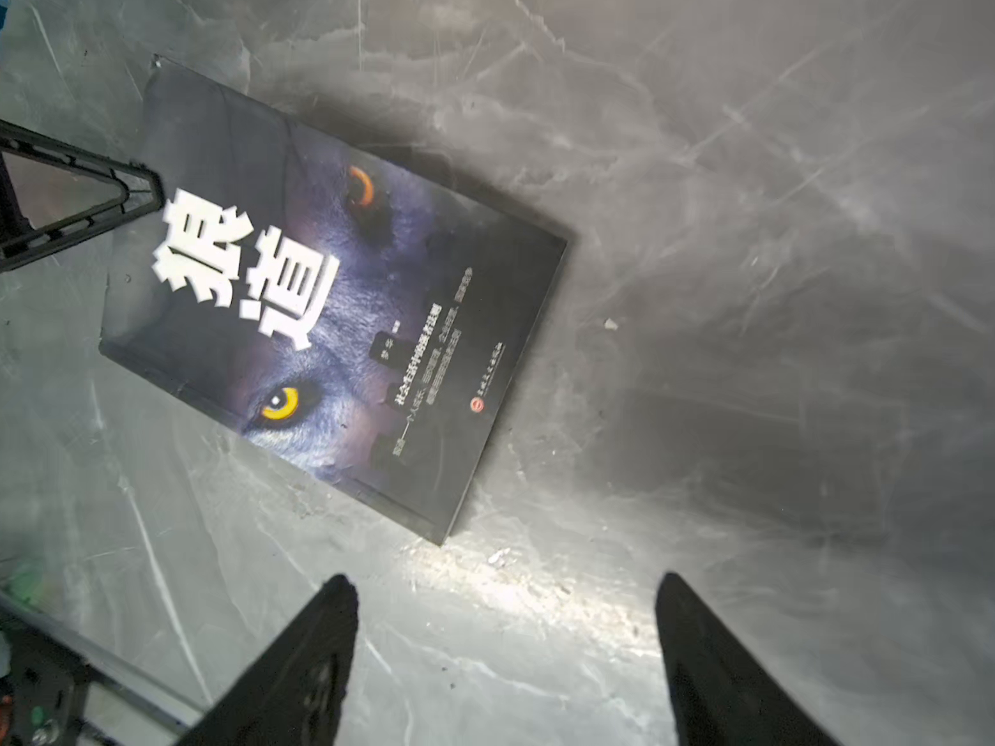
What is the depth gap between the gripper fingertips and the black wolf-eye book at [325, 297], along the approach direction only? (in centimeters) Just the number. 13.8
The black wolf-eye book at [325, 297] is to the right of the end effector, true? No.
